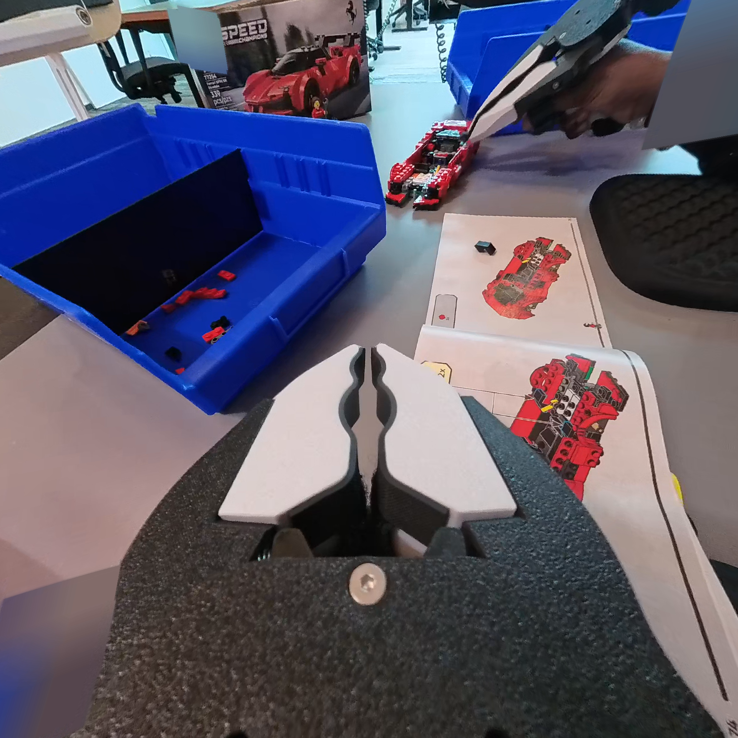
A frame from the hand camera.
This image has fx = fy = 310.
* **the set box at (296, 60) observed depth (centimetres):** 47.3
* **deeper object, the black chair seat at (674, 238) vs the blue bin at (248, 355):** black chair seat
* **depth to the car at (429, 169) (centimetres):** 37.1
